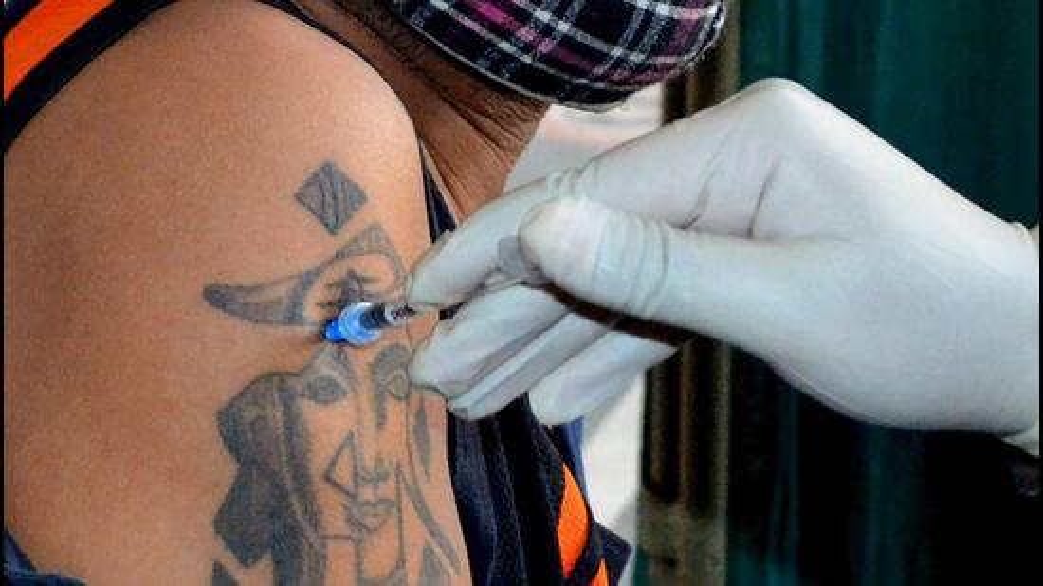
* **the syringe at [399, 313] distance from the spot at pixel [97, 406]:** 7 cm
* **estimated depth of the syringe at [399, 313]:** 53 cm
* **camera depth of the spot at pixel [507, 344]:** 55 cm
